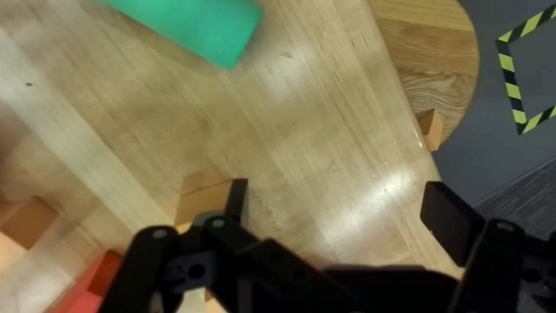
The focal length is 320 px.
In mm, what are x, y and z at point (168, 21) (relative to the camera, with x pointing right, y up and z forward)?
(-54, 67, 158)

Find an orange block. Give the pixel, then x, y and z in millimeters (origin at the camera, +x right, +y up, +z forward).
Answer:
(204, 201), at (-46, -28, 196)

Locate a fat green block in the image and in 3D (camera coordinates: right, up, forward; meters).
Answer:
[191,26], at (-0.043, 0.065, 0.160)

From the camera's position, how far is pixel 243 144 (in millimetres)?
205

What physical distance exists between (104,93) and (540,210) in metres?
2.004

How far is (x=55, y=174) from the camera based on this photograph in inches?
7.48

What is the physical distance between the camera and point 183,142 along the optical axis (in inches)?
7.77

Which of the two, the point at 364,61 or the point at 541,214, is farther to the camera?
the point at 541,214

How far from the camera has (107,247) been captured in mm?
212

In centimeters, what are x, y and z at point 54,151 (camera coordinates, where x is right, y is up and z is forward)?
(-13.0, 0.3, 18.6)

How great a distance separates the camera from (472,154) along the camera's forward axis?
135.3cm

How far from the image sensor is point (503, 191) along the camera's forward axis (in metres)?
1.477

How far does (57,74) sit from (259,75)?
0.364 ft

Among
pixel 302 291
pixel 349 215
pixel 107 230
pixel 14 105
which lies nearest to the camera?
pixel 302 291

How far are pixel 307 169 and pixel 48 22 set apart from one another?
168 millimetres

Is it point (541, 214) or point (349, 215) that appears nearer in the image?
point (349, 215)

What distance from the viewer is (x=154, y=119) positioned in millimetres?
190

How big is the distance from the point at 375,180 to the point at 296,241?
0.240 feet

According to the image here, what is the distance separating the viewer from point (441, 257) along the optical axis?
0.271 meters
